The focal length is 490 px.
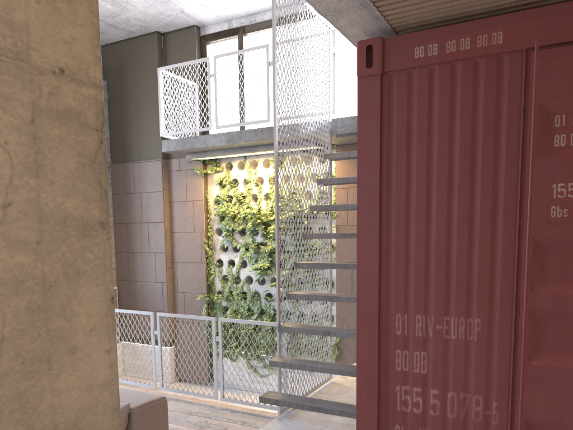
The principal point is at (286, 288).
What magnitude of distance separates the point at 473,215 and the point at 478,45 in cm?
102

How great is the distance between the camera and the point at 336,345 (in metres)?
6.98

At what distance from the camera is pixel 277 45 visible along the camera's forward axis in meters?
4.51

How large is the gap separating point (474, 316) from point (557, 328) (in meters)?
0.47

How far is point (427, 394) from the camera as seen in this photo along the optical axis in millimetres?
3377

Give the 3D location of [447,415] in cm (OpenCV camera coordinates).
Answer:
(109, 86, 333)

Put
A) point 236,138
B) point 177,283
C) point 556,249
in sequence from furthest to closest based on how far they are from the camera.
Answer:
point 177,283, point 236,138, point 556,249

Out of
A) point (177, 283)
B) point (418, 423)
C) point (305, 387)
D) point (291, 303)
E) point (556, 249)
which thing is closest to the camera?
point (556, 249)

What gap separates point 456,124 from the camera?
3102mm

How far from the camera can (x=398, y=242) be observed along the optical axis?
3352 mm

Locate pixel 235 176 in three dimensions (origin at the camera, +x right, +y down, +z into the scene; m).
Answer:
(-0.80, -1.76, 7.67)

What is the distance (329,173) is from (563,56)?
10.3 ft

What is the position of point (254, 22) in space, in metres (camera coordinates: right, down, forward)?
(-0.47, -3.92, 7.23)

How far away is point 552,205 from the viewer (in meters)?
2.86

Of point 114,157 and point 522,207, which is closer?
point 522,207

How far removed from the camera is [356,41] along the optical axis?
344 centimetres

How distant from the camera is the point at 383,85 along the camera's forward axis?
10.8 feet

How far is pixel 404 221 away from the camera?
3319 millimetres

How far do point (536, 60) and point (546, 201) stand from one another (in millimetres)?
776

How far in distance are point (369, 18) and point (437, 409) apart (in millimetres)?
2583

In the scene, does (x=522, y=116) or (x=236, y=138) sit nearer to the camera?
(x=522, y=116)

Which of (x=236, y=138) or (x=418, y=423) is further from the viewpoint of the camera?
(x=236, y=138)

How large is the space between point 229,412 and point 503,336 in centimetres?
316
